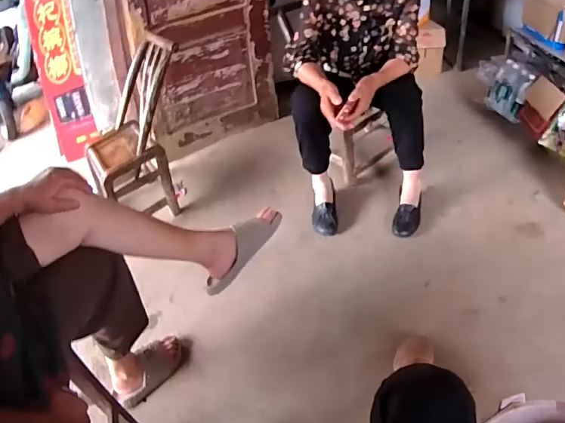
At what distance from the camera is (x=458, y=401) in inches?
22.93

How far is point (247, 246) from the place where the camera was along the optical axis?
45.50 inches

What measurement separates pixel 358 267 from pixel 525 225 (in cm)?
60.6

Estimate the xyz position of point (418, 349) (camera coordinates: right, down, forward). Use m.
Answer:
(0.335, 0.354, 1.118)

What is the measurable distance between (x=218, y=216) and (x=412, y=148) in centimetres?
73.7

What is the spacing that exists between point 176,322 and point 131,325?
0.342 metres

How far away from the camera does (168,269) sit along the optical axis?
1.538 meters

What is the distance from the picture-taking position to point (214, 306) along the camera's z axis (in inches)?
54.77

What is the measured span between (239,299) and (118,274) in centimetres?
50.9

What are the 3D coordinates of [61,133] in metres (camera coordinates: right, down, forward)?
(-1.210, -0.404, 2.250)

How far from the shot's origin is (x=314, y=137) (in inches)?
57.29

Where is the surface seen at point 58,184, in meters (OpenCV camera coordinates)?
(-0.447, -0.057, 0.828)

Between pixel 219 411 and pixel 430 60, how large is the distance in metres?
2.094

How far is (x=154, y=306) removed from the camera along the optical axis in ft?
4.762

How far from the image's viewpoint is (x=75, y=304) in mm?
805

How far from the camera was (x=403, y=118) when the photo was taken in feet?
4.680

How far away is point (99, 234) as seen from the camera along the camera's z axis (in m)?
0.890
